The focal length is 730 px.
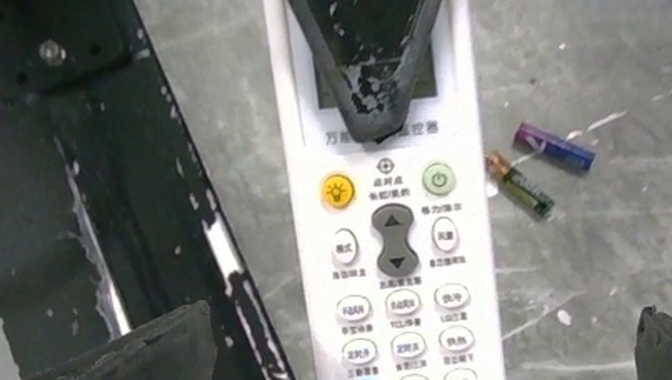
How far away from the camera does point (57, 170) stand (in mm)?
401

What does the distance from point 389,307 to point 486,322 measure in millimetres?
25

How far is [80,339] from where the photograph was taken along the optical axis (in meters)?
0.371

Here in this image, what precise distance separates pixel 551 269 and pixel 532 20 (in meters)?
0.142

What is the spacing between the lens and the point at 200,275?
1.242 feet

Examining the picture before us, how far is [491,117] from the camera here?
1.270ft

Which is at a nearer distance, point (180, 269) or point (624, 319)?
point (624, 319)

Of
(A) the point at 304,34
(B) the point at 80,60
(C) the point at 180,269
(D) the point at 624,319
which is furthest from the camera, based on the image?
(B) the point at 80,60

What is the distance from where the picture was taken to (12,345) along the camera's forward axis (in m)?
0.375

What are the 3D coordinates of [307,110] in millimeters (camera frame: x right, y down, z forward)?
(-6, -19, 179)

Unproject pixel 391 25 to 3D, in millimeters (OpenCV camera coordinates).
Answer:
(13, -37, 168)

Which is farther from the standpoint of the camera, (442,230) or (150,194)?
(150,194)

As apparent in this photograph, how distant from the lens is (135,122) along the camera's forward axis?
40.8 cm

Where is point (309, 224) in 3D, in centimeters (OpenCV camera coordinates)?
(-0.6, 0.9, 18.2)

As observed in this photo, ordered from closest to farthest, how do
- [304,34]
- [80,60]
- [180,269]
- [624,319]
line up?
[304,34]
[624,319]
[180,269]
[80,60]

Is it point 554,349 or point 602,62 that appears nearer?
point 554,349

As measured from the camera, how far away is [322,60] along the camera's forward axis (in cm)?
17.1

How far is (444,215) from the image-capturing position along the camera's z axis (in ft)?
0.585

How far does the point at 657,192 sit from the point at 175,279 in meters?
0.254

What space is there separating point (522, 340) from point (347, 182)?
0.208m

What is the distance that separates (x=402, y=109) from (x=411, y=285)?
0.044 m

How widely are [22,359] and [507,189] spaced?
25.5 cm

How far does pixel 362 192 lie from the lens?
179mm
